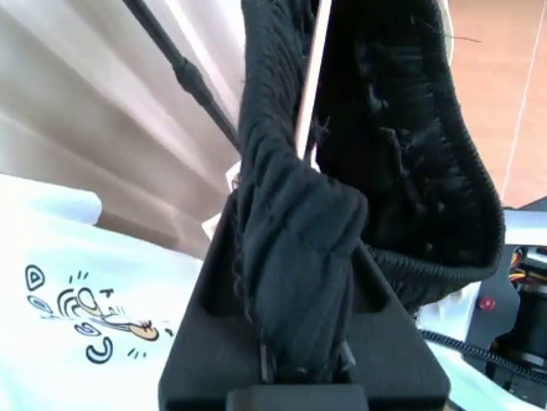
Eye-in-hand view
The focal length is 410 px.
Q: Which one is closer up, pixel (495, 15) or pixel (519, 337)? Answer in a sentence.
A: Comparing pixel (495, 15) and pixel (519, 337), the smaller distance from the camera belongs to pixel (519, 337).
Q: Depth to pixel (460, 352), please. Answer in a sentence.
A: Pixel (460, 352) lies at roughly 0.91 metres from the camera.
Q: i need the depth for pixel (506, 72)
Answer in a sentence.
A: The range from the camera to pixel (506, 72) is 1.33 metres.
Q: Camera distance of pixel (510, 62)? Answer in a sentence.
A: Pixel (510, 62) lies at roughly 1.33 metres from the camera.
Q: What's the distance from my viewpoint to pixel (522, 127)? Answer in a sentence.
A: The depth at pixel (522, 127) is 1.27 metres.
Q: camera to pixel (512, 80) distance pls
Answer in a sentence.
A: From the viewpoint of this photo, pixel (512, 80) is 1.32 metres away.
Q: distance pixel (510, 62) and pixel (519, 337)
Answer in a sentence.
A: As the crow flies, pixel (510, 62) to pixel (519, 337) is 0.88 metres.
